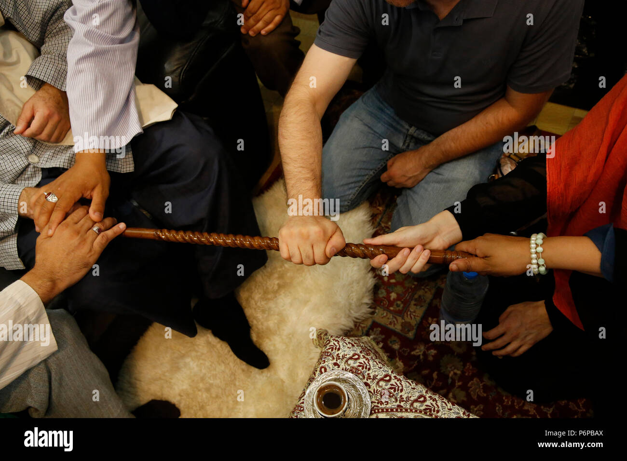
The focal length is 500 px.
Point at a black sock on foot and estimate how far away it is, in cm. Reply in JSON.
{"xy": [230, 328], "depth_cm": 135.0}
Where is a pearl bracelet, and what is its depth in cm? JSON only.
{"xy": [535, 252], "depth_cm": 99.3}
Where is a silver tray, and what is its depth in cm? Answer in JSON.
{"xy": [350, 388], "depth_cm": 98.2}
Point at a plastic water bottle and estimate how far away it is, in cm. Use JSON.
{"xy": [463, 297], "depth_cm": 128.5}
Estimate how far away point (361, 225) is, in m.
1.506
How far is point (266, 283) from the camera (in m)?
1.465
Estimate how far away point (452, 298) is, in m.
1.305
